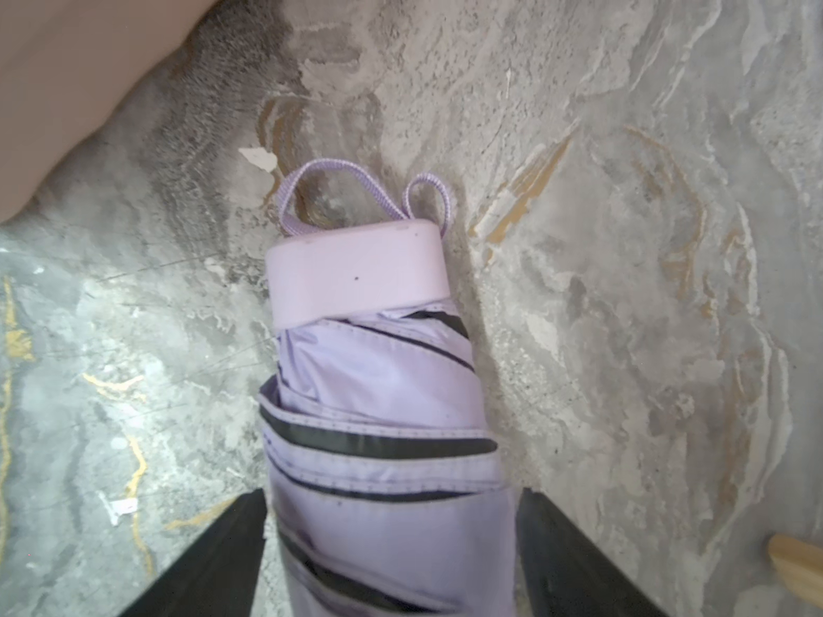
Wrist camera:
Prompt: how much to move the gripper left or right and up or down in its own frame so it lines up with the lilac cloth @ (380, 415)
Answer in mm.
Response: left 5 millimeters, up 21 millimeters

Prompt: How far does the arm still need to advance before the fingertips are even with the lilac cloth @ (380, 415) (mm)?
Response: 11 millimeters

